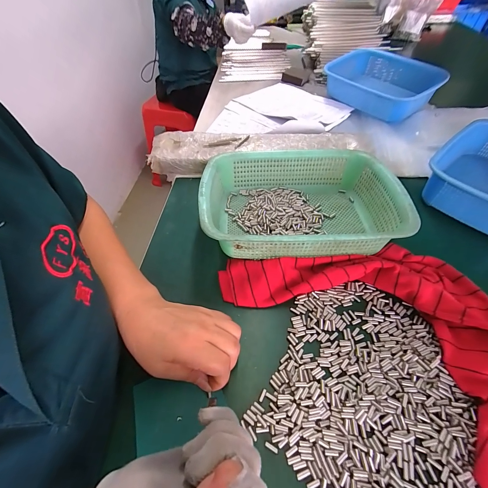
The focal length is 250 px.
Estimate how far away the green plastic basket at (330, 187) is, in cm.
41.3
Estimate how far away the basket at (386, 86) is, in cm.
73.6
